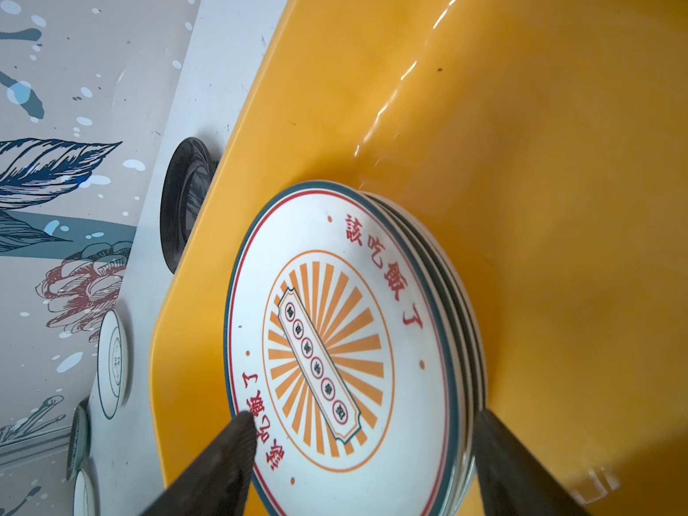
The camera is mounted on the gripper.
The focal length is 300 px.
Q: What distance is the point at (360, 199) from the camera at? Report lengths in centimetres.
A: Around 13.7 centimetres.
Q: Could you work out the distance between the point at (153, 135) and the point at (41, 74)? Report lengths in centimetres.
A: Around 12.4 centimetres.
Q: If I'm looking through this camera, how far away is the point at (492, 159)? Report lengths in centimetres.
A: Around 13.7 centimetres.
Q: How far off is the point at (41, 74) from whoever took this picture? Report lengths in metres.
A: Around 0.390 metres.
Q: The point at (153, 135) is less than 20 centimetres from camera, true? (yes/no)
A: No.
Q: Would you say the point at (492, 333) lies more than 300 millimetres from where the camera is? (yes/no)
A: No.
